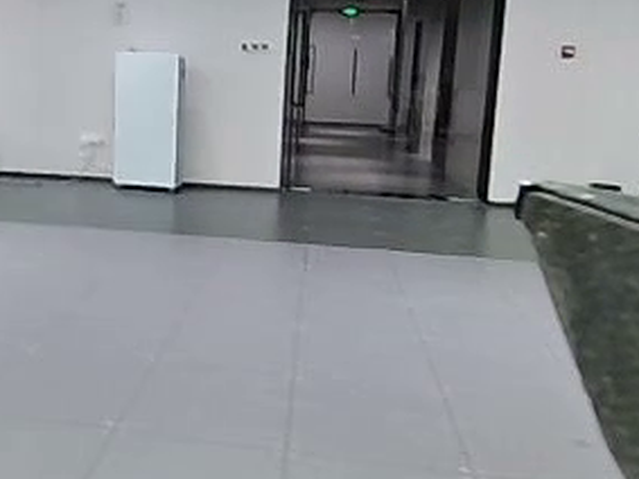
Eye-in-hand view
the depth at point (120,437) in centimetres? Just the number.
178
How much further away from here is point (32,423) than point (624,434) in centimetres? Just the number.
172
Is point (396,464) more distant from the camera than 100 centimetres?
yes
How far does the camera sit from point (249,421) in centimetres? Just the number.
191
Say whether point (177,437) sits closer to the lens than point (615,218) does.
no
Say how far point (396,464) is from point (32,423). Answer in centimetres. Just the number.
96
